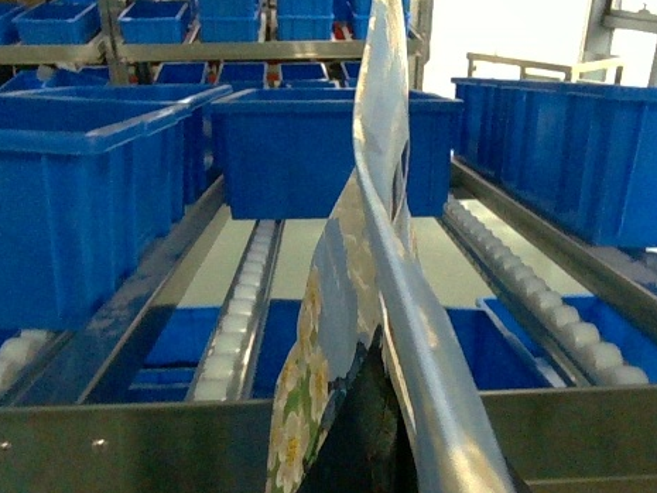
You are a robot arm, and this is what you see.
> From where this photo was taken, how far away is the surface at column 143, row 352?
463 mm.
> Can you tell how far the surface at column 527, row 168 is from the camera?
788 mm.
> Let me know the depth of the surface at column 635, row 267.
553 mm.
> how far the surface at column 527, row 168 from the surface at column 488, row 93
198 mm.
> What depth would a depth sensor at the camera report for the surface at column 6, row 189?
423 mm.
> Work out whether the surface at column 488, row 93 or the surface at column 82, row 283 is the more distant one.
The surface at column 488, row 93.
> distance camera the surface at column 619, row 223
558 mm.
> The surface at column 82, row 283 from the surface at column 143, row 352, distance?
73 mm.
